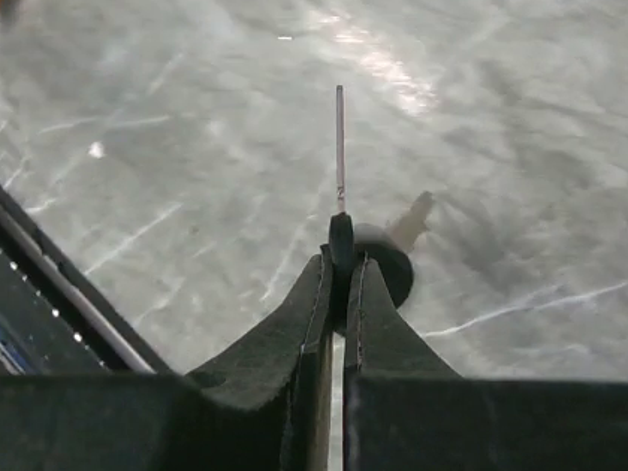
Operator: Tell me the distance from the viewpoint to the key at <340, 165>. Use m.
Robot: Roughly 0.222 m from the viewpoint.
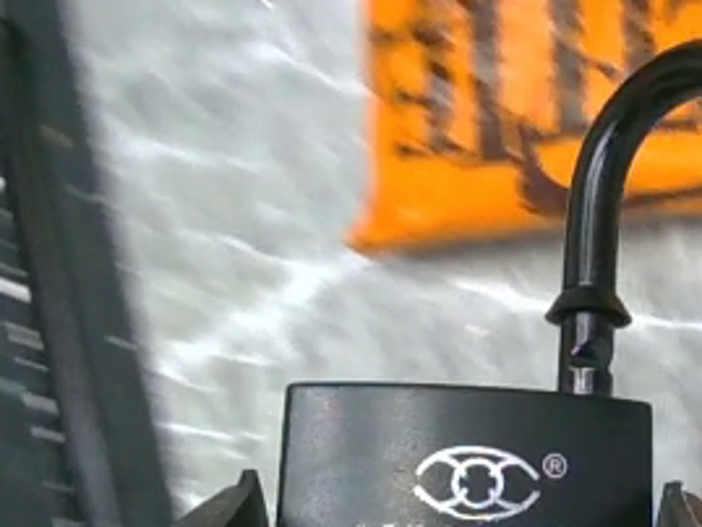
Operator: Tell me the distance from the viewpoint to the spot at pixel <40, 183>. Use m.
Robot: Roughly 0.358 m from the viewpoint.
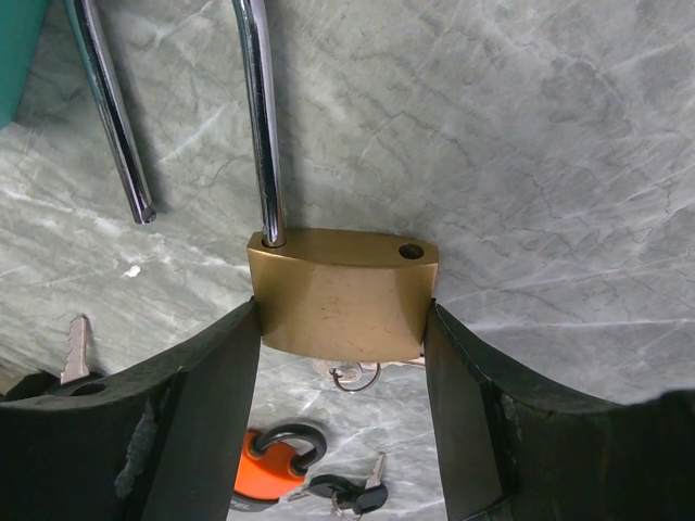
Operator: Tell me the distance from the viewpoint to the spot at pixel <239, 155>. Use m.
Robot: Roughly 0.119 m from the viewpoint.
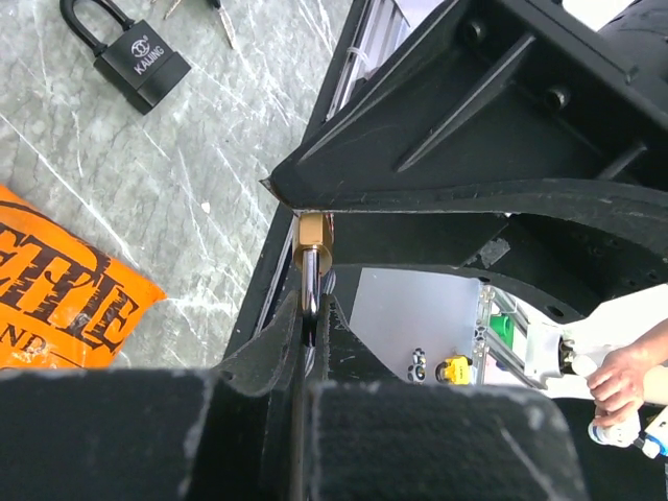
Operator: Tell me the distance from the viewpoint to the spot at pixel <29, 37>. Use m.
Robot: Roughly 0.271 m from the viewpoint.
